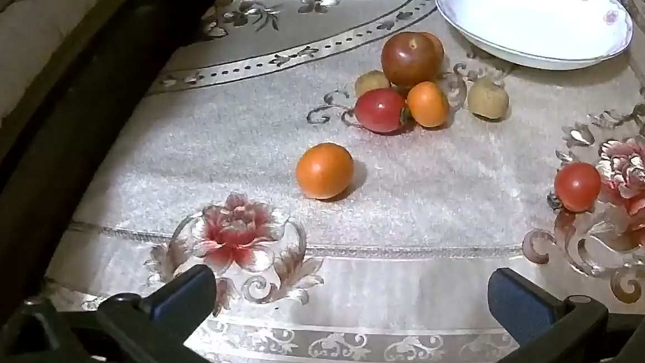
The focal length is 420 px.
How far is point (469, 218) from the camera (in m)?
0.226
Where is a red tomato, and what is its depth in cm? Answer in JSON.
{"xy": [579, 182], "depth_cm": 20.6}
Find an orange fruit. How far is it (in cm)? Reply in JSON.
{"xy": [325, 170], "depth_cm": 22.8}
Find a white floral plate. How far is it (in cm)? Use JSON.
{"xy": [536, 16], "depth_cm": 34.5}
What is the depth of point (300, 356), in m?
0.182
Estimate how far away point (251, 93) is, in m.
0.320
